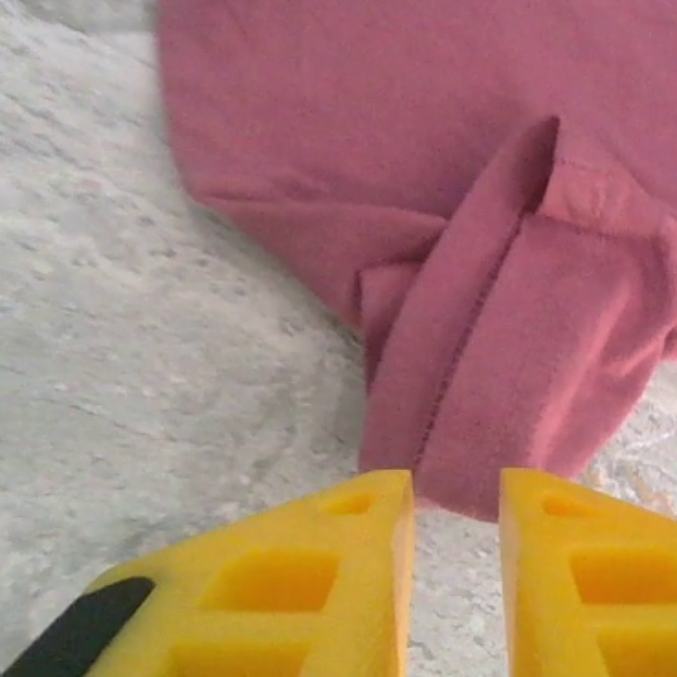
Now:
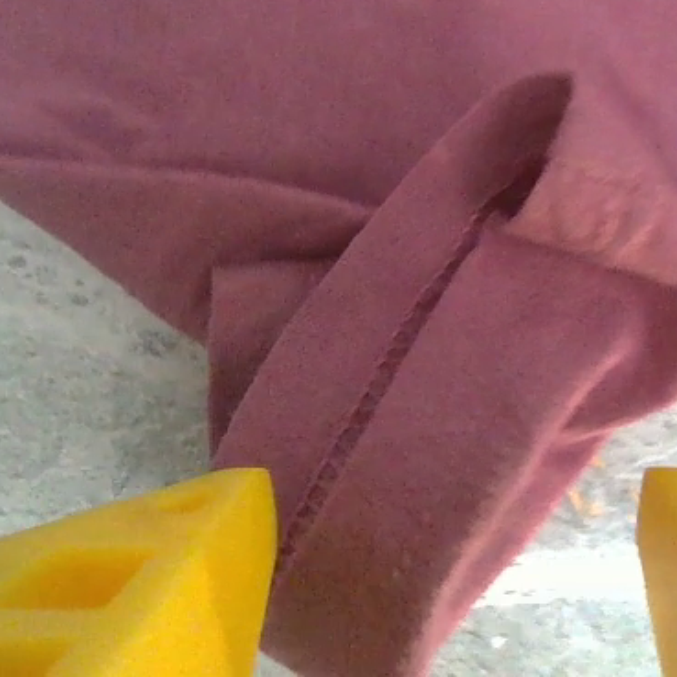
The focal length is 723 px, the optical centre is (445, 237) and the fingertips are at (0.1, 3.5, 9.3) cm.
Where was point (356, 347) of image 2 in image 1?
[449, 316]
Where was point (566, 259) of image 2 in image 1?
[578, 231]
